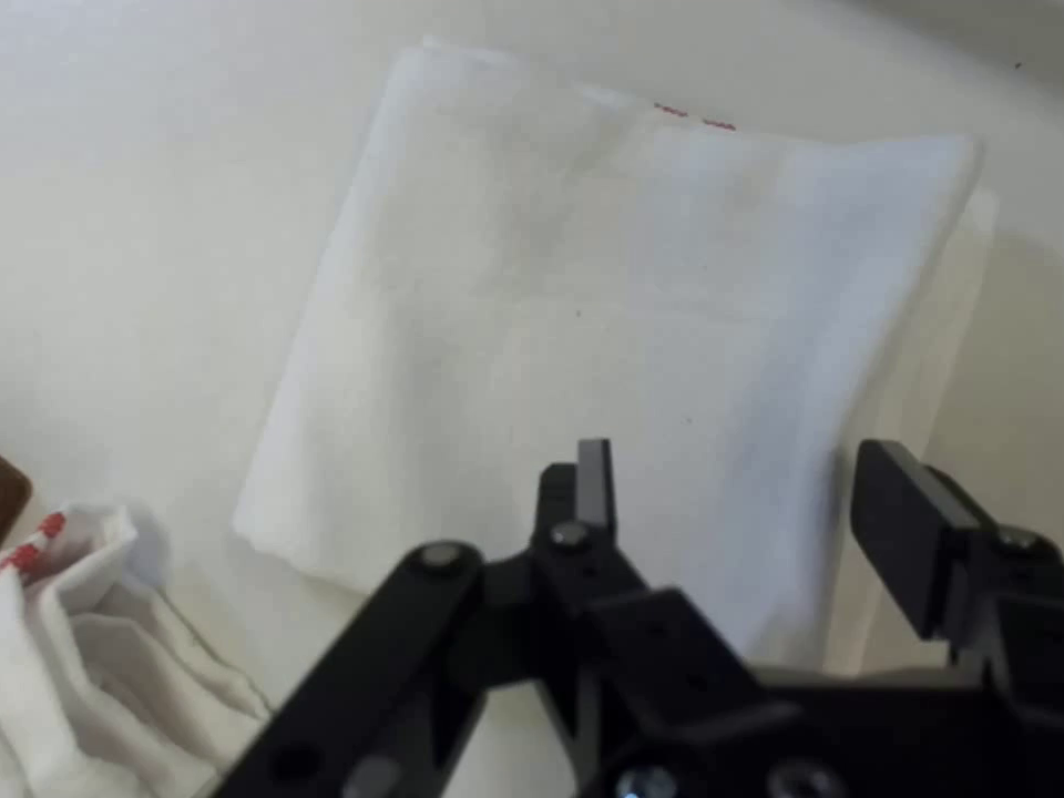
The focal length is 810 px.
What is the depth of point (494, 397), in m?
0.220
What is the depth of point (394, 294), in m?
0.221
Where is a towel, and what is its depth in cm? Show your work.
Location: (584, 321)
Endpoints: (308, 300), (857, 402)
Span in pixels = √((857 − 308)² + (402 − 300)²) = 558 px
True span ≈ 14.7 cm
Depth = focal length × true span ÷ span in pixels = 810 × 14.7 ÷ 558 = 21.3 cm
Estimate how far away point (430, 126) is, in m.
0.223
